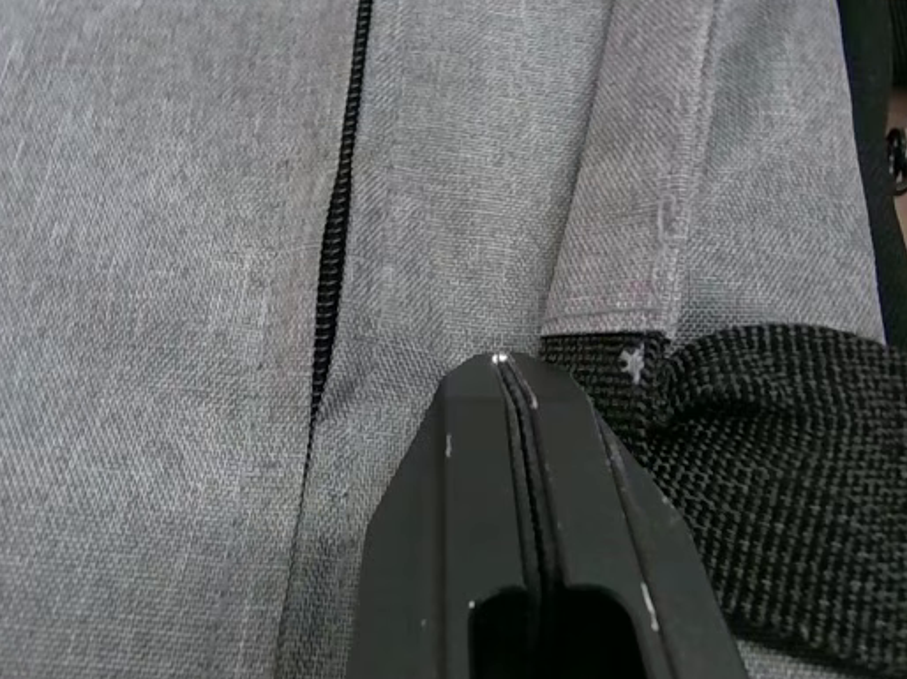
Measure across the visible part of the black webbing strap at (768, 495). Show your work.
Actual size ≈ 4.0 cm
Endpoints: (768, 327), (768, 641)
Apparent size = 641 - 327 = 314 px
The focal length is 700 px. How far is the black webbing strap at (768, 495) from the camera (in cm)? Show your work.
Distance = focal length · actual size / apparent size = 700 · 4.0 / 314 = 8.9 cm
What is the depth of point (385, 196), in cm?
10.5
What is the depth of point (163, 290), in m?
0.097
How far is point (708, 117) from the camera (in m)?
0.105
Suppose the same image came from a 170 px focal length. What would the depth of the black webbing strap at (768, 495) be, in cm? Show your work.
Distance = focal length · actual size / apparent size = 170 · 4.0 / 314 = 2.2 cm
